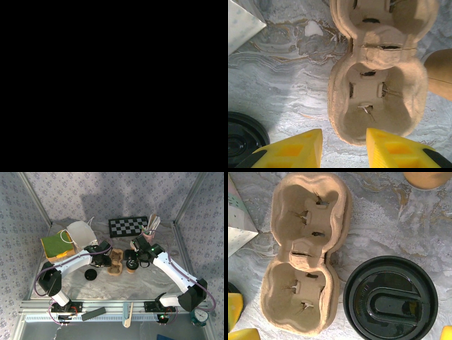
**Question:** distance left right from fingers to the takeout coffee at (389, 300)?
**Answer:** 35 millimetres to the right

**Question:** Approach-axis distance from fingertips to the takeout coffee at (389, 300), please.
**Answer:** About 62 millimetres

